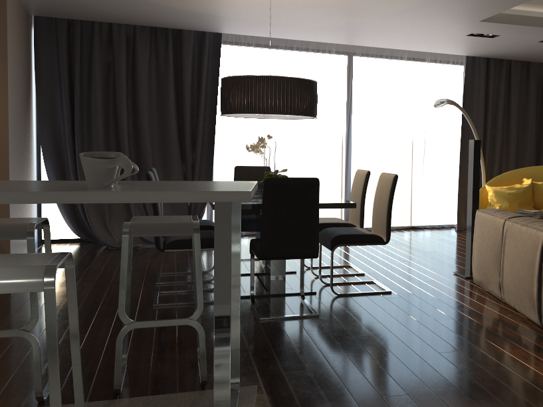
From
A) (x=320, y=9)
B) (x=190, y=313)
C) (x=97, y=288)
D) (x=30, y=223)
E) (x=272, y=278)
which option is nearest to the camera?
(x=30, y=223)

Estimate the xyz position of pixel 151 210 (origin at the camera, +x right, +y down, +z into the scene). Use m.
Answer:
(-1.40, 0.08, 7.25)

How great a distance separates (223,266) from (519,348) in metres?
2.08

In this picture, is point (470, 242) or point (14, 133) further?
point (14, 133)

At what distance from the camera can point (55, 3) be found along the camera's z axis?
19.4 ft

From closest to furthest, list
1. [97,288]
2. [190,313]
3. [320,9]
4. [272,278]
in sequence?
1. [190,313]
2. [272,278]
3. [97,288]
4. [320,9]

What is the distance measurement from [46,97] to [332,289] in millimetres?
4219

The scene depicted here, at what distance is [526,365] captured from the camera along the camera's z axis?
3057 millimetres

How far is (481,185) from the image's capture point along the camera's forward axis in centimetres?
829

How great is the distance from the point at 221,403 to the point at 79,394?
0.49 m

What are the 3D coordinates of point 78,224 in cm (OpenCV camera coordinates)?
(-219, 24, 715)

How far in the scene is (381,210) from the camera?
4.76 metres

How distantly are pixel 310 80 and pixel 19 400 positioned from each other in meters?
2.99

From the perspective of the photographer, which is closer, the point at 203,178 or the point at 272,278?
the point at 272,278

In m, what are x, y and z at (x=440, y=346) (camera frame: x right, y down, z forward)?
(1.00, 0.85, 3.40)

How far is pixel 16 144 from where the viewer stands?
574cm

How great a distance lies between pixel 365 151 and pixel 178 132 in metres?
2.55

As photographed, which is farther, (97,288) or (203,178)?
(203,178)

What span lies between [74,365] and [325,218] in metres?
3.63

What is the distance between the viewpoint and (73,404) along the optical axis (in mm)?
2789

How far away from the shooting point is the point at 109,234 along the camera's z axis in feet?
22.8

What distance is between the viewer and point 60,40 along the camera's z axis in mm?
6815

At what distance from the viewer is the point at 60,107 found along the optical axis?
7008mm
